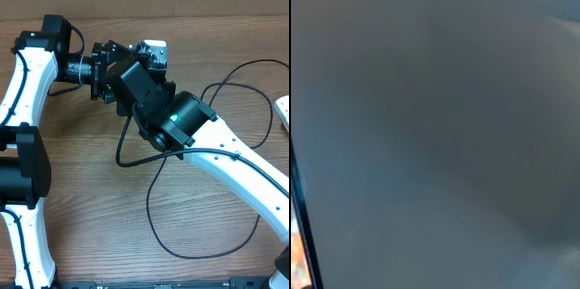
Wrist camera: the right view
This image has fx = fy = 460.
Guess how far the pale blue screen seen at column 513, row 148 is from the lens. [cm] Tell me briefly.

The pale blue screen seen at column 513, row 148 sits 7.3cm from the camera.

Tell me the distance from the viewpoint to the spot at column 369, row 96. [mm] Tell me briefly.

Relative to the camera, the spot at column 369, row 96 sits at a depth of 74mm.

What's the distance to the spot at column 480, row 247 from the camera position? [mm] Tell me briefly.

The distance between the lens and the spot at column 480, row 247 is 81mm.

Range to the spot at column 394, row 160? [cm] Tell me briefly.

In this image, the depth of the spot at column 394, row 160 is roughly 7.7cm.

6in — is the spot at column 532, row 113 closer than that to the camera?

Yes

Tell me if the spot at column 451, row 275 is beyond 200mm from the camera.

No

